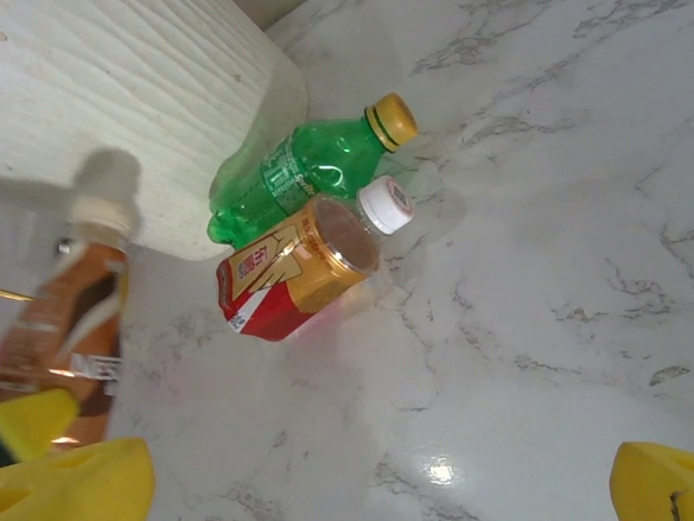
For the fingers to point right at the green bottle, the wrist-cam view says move up.
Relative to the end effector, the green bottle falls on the left.
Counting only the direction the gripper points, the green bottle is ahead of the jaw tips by 0.22 meters.
